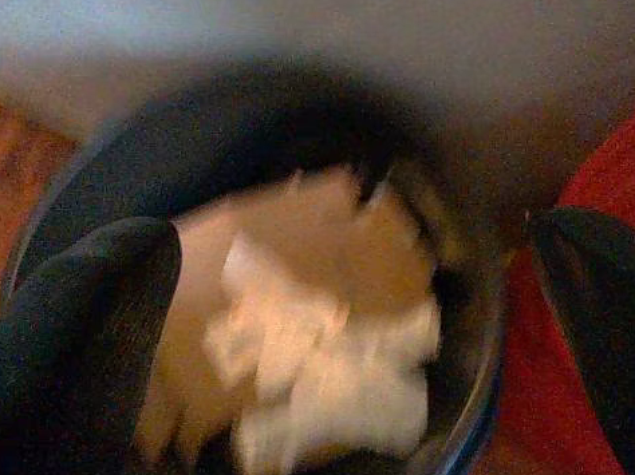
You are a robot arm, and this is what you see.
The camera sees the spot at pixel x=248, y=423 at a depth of 36.4 centimetres.
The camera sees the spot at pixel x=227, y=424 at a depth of 37.9 centimetres.
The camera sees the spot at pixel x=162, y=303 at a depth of 9.9 centimetres.
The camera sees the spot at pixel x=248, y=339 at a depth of 40.2 centimetres.
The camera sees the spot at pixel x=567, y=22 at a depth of 25.1 centimetres.
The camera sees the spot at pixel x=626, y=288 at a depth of 7.1 centimetres.
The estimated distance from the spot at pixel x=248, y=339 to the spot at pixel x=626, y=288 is 34.9 centimetres.
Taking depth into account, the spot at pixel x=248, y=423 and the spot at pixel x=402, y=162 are 19.8 centimetres apart.
